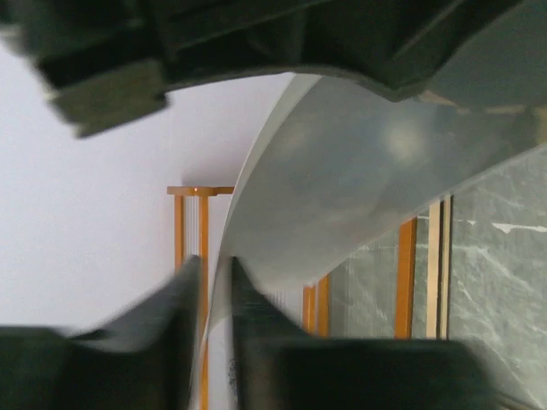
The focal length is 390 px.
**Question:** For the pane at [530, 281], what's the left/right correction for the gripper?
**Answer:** 33.1 cm right

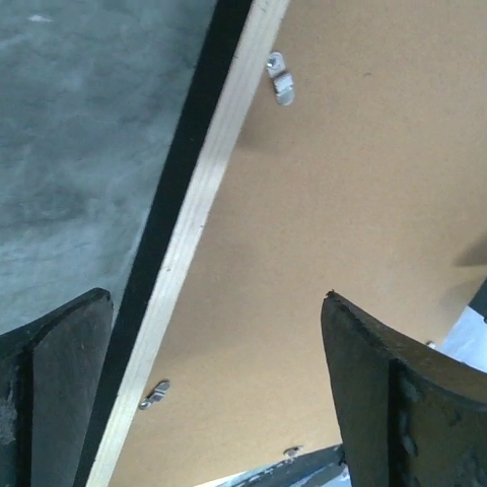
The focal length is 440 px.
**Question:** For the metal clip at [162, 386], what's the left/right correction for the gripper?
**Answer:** 3.3 cm left

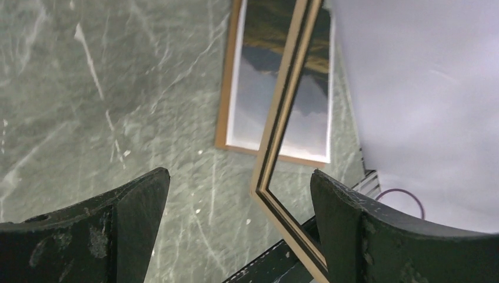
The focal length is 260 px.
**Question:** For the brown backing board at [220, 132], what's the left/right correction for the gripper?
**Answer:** 4.4 cm left

